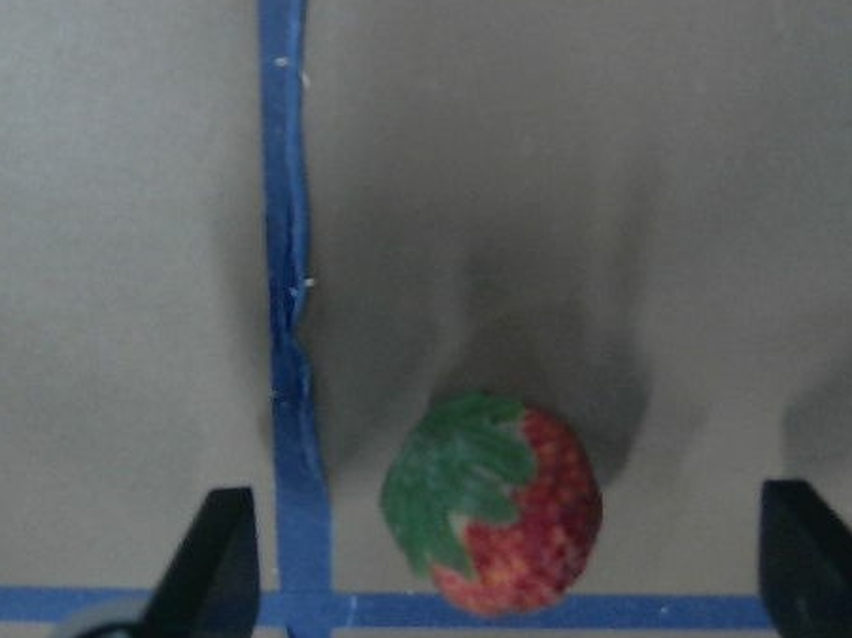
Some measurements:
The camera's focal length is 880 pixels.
Tell me how wide the strawberry is.

I'd estimate 31 mm.

